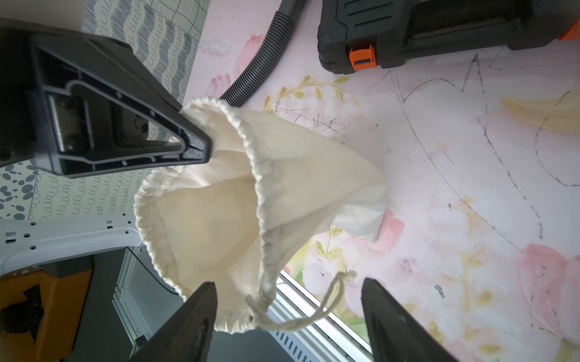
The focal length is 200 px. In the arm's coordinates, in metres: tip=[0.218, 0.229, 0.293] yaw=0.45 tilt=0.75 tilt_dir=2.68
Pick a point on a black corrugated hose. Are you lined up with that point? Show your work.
Black corrugated hose: pixel (256, 72)
Going straight down, the gripper lands at: (372, 227)
Error right in the image ≈ -0.216 m
Error up in the image ≈ 0.298 m
Image right, in the arm's axes = (cos(yaw), sin(yaw)) = (cos(0.45), sin(0.45)) = (0.900, 0.435)
Image up, in the arm's axes = (-sin(yaw), cos(yaw)) = (-0.435, 0.900)
Move = error right · image right + error up · image up = -0.216 · (0.900, 0.435) + 0.298 · (-0.435, 0.900) = (-0.324, 0.174) m
Target = tip + move = (0.218, 0.229) + (-0.324, 0.174) = (-0.106, 0.403) m
Distance to move = √((-0.324)² + 0.174²) = 0.368 m
Lined up (within 0.02 m)? 0.368 ≥ 0.02, so no
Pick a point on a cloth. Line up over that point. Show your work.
Cloth: pixel (269, 213)
Going straight down, the gripper lands at: (372, 227)
Error right in the image ≈ -0.004 m
Error up in the image ≈ 0.035 m
Image right, in the arm's axes = (cos(yaw), sin(yaw)) = (cos(0.45), sin(0.45)) = (0.900, 0.435)
Image up, in the arm's axes = (-sin(yaw), cos(yaw)) = (-0.435, 0.900)
Move = error right · image right + error up · image up = -0.004 · (0.900, 0.435) + 0.035 · (-0.435, 0.900) = (-0.019, 0.030) m
Target = tip + move = (0.218, 0.229) + (-0.019, 0.030) = (0.199, 0.259) m
Distance to move = √((-0.019)² + 0.030²) = 0.036 m
Lined up before the move (within 0.02 m)? 0.036 ≥ 0.02, so no
